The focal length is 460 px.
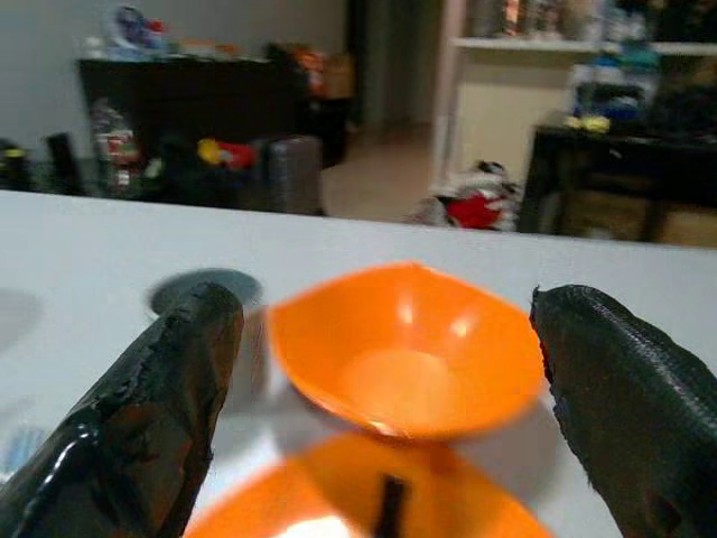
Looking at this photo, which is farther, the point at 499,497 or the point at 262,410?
the point at 262,410

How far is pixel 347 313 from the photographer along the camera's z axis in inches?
14.80

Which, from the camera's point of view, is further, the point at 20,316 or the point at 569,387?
the point at 20,316

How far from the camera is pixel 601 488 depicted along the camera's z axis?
81mm

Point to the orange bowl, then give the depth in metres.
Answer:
(410,358), 0.373 metres

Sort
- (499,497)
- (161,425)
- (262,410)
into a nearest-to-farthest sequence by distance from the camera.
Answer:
(161,425), (499,497), (262,410)

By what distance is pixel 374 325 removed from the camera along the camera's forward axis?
383 mm

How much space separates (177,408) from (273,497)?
0.206 meters

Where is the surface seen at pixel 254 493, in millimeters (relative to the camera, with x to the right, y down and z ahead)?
(-54, 120, 244)

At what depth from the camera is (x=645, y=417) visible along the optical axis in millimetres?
67

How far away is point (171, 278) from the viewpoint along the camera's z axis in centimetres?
32.8

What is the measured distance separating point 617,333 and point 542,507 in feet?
0.750

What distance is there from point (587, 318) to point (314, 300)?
0.955 feet

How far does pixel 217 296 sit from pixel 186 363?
23 millimetres

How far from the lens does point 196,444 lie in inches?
2.86

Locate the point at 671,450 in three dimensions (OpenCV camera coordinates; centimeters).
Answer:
(4.4, 2.5, 6.3)

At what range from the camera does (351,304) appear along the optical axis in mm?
380

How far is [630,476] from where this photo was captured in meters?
0.071
